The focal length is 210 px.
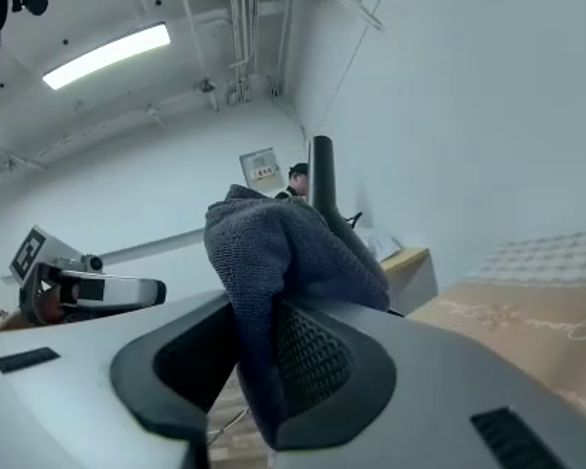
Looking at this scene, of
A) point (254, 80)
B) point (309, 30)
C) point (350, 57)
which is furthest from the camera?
point (254, 80)

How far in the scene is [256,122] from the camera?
282.6cm

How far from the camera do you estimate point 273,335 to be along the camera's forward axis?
0.352 feet

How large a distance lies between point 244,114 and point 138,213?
7.133 ft

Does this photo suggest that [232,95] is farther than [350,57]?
Yes

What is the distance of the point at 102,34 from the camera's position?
1019mm

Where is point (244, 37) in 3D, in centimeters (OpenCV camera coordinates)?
(-46.9, -217.0, 170.4)

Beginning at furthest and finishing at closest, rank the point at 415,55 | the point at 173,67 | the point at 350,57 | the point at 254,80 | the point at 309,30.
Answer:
the point at 254,80 > the point at 173,67 > the point at 309,30 > the point at 350,57 > the point at 415,55

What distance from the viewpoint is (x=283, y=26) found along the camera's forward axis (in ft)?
5.75

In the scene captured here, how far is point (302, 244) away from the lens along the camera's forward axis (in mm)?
110

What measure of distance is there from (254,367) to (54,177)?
4.65m

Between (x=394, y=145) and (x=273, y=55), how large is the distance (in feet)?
7.08

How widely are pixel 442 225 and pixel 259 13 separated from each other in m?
2.65

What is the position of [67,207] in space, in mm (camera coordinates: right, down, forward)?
(-3589, -215, 2309)

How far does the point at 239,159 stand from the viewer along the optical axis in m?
2.77

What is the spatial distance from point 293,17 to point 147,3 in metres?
1.64

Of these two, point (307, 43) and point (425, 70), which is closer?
point (425, 70)

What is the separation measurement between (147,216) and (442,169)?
3.23m

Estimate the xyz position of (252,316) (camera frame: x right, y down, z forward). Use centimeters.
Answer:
(-1.8, 3.9, 10.1)

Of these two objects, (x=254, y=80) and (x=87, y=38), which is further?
(x=254, y=80)

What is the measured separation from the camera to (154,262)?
8.474 ft

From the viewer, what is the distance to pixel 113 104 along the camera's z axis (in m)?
1.96

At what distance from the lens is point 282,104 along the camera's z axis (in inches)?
114.60
